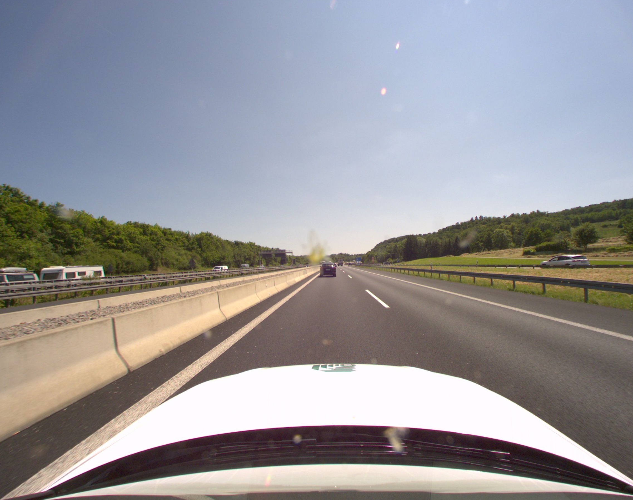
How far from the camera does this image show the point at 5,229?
35480 millimetres

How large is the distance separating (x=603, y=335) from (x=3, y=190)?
216 ft

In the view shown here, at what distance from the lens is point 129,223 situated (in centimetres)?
7073

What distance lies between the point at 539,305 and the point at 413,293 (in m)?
4.80

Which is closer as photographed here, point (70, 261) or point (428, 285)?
point (428, 285)

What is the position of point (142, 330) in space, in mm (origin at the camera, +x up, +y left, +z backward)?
(-1296, 2812, -4483)

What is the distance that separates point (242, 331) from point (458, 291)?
11.0 meters

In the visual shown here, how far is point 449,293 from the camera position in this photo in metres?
12.1

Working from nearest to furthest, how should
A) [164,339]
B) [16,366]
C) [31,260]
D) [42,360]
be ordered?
[16,366] < [42,360] < [164,339] < [31,260]

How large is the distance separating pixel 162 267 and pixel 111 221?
1369 cm

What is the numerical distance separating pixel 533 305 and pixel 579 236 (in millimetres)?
77107

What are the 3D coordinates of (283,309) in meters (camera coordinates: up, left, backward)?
(-1.95, 1.09, -8.95)

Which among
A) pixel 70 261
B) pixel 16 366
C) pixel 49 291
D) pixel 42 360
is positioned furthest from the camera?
pixel 70 261

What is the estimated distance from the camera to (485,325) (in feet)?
19.4

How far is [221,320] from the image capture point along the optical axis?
7.13 meters

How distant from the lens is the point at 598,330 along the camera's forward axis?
207 inches

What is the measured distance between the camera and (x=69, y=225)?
46041 millimetres

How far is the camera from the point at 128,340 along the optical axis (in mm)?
4186

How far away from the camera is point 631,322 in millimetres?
5876

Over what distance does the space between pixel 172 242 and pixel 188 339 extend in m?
83.0

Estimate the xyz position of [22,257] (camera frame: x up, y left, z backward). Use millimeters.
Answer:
(-1012, 37623, -36657)

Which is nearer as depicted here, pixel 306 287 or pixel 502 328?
pixel 502 328

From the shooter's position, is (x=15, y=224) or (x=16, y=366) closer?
(x=16, y=366)
